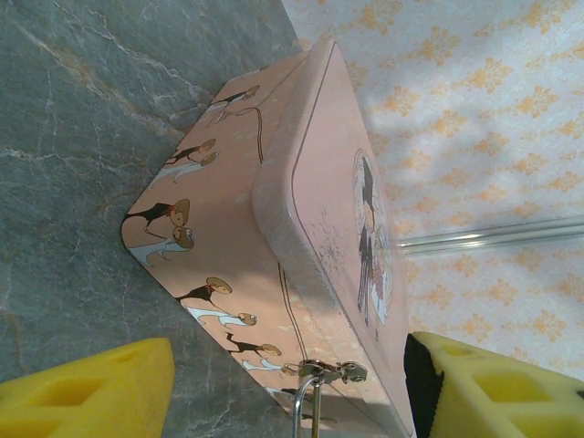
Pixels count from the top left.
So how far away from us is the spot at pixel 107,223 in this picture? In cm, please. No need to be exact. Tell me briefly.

The spot at pixel 107,223 lies at roughly 16 cm from the camera.

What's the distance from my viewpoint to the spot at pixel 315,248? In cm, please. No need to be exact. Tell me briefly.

From where the picture was taken, the spot at pixel 315,248 is about 14 cm away.

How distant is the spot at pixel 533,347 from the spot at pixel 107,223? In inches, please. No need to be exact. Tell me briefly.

The spot at pixel 107,223 and the spot at pixel 533,347 are 31 in apart.

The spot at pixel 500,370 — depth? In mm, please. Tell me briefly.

Looking through the camera, the spot at pixel 500,370 is about 71 mm away.

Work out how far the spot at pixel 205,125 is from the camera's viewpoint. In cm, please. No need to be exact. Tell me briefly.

The range from the camera to the spot at pixel 205,125 is 21 cm.

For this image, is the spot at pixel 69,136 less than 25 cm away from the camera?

yes

